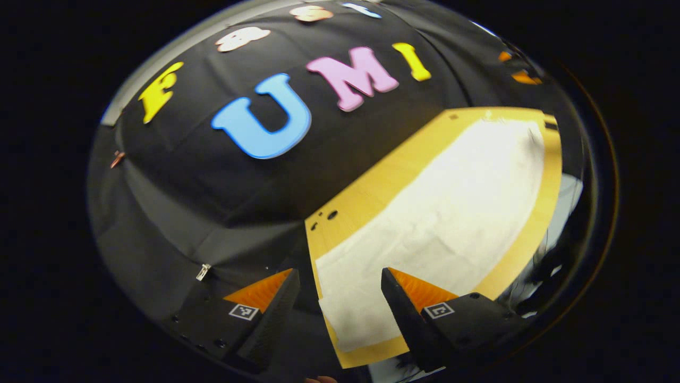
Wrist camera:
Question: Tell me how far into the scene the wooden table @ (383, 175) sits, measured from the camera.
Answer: I'd estimate 0.707 meters.

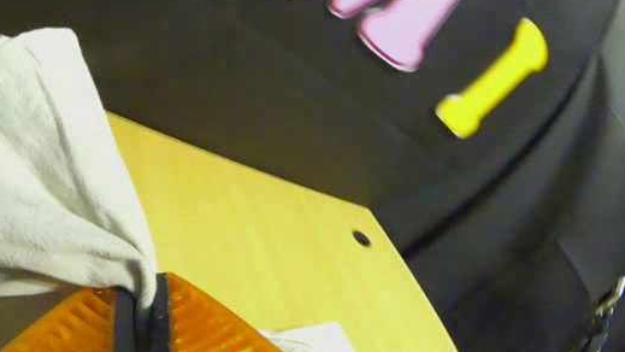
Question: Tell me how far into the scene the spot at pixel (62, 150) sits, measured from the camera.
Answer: I'd estimate 0.103 meters.

